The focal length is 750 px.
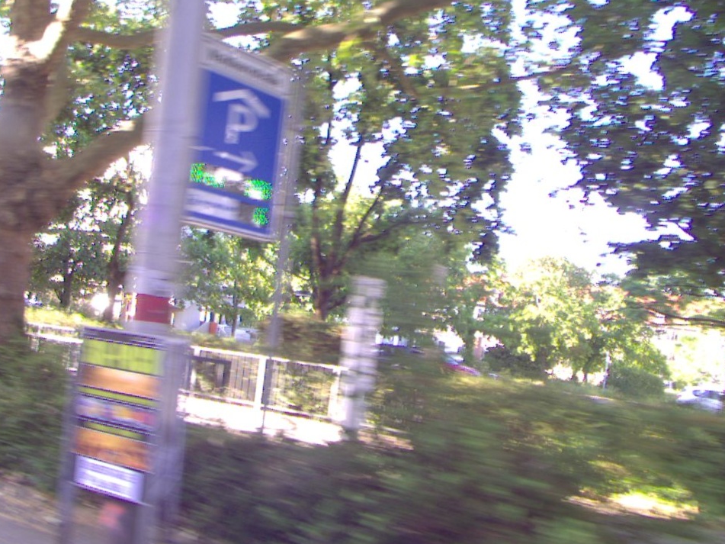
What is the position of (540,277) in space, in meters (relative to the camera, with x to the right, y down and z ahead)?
(13.67, 0.46, 58.58)

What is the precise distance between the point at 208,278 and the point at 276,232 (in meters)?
39.6

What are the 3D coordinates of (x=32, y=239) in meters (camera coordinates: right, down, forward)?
(-3.35, -0.31, 7.57)

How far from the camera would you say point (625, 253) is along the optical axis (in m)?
14.7

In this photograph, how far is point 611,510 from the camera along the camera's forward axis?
4094 millimetres

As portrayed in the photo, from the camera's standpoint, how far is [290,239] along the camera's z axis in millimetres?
7787

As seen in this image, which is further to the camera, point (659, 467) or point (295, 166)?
point (295, 166)

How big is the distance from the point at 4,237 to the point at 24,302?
64cm

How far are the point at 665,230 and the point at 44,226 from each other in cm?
1143

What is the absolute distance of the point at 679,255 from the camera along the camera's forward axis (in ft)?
47.4

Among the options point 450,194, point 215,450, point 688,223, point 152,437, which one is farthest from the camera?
point 688,223

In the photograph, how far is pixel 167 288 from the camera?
13.4ft

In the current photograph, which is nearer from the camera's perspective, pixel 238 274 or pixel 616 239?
pixel 616 239

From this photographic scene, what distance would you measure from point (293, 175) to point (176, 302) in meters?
3.62

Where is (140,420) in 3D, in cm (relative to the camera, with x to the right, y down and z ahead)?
(-120, 77, 396)

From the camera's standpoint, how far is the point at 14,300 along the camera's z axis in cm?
735

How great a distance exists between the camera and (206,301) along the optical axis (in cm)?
5347

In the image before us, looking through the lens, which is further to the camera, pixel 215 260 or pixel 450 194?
pixel 215 260

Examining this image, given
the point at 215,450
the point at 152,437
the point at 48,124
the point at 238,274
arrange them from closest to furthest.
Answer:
the point at 152,437 → the point at 215,450 → the point at 48,124 → the point at 238,274

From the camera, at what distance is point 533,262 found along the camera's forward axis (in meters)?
71.2

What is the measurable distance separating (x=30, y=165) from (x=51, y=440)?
2.95 m

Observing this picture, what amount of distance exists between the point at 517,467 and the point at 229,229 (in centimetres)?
360

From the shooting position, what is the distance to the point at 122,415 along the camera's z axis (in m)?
4.06
